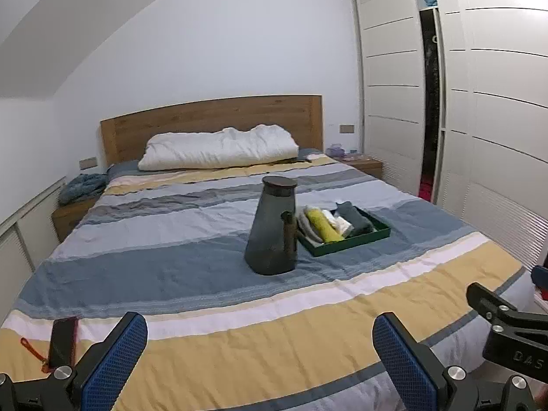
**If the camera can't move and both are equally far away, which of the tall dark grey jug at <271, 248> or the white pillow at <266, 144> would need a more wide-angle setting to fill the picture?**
The white pillow

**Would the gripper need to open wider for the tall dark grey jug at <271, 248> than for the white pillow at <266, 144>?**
No

